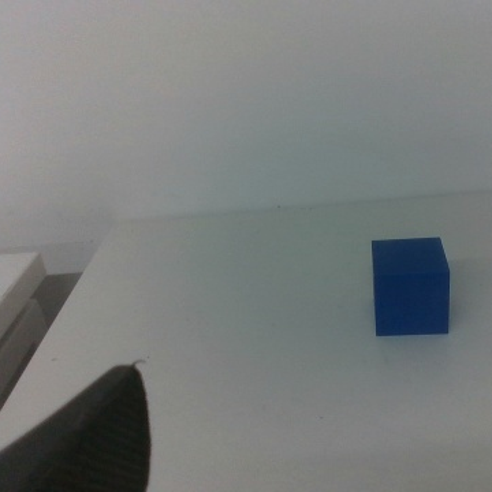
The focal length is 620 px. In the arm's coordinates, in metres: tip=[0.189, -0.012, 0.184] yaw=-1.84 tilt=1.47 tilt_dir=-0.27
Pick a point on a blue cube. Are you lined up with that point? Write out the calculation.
Blue cube: at (409, 286)
Going straight down, the gripper lands: below the picture
Gap right in the picture ≈ 0.051 m
Gap up in the picture ≈ 0.253 m
Picture right, in the arm's axes = (cos(yaw), sin(yaw)) = (cos(-1.84), sin(-1.84)) = (-0.266, -0.964)
Picture up, in the arm's axes = (-sin(yaw), cos(yaw)) = (0.964, -0.266)
Move = gap right × picture right + gap up × picture up = 0.051 × (-0.266, -0.964) + 0.253 × (0.964, -0.266) = (0.230, -0.116) m
Target = tip + move = (0.189, -0.012) + (0.230, -0.116) = (0.419, -0.128) m
Distance to move = √(0.230² + (-0.116)²) = 0.258 m
Lined up (within 0.02 m)? 0.258 ≥ 0.02, so no
